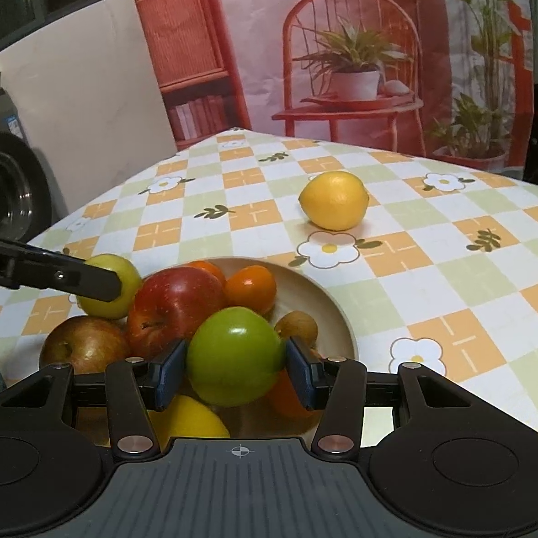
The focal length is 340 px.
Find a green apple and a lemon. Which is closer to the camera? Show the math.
Green apple: pixel (236, 354), depth ≈ 12.6 cm
Lemon: pixel (335, 199), depth ≈ 28.7 cm
Comparison: 12.6 < 28.7
Closer to the camera: green apple
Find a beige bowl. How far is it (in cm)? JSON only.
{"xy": [334, 306], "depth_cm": 20.7}
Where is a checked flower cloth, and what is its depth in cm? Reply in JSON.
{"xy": [458, 274], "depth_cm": 23.6}
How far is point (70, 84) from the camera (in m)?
1.020
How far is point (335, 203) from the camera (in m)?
0.288
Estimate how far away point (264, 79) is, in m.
0.798
